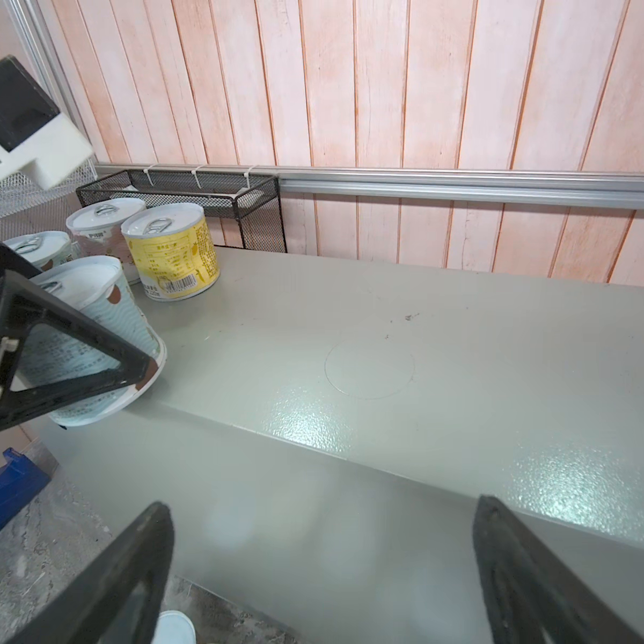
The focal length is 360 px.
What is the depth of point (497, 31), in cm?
40.2
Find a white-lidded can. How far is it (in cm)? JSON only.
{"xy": [85, 283], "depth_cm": 20.9}
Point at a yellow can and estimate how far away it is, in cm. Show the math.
Pixel: (167, 231)
Edge pixels: (134, 262), (211, 241)
Size in pixels = √((211 - 134)² + (262 - 241)²) = 80 px
Actual size ≈ 6.9 cm
Depth = focal length · actual size / size in pixels = 360 · 6.9 / 80 = 31.1 cm
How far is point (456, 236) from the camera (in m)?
0.531
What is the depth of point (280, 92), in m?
0.535
